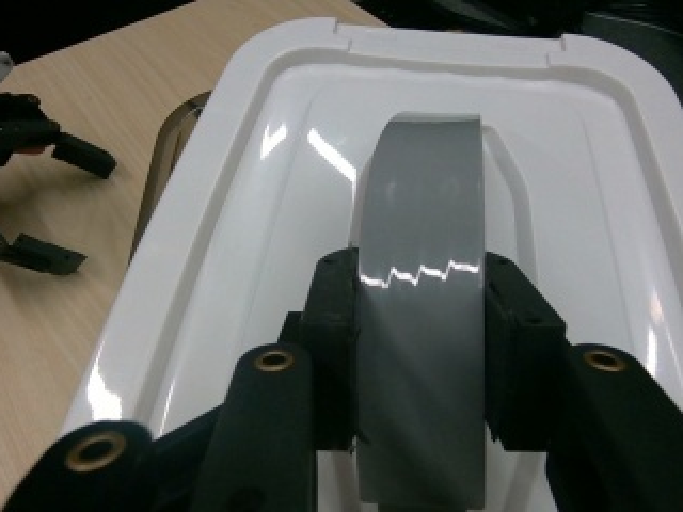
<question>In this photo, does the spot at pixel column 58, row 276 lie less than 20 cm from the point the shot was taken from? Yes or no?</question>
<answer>no</answer>
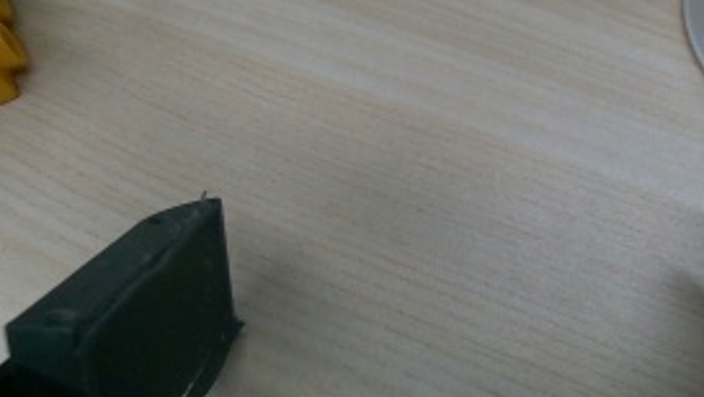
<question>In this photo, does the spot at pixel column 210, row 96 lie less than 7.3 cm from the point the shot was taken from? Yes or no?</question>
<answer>no</answer>
